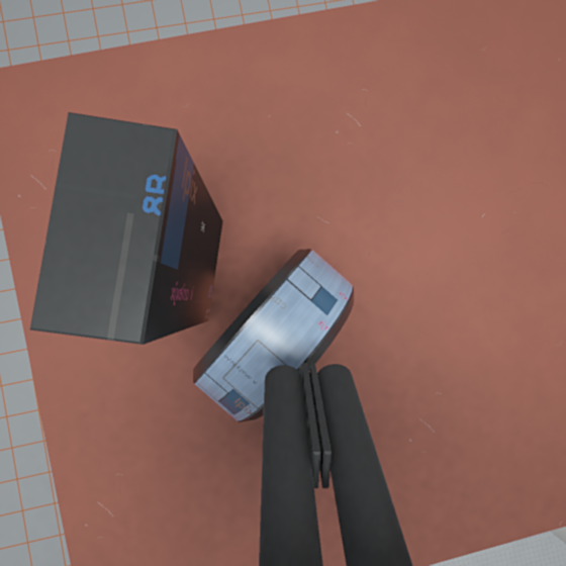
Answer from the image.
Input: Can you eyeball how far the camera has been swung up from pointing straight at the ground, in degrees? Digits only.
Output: 4
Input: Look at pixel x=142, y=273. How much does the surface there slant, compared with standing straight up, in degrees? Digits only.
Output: 90
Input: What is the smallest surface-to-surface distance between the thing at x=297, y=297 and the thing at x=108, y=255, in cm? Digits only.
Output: 1.3
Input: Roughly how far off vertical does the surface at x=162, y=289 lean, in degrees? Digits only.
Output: 0
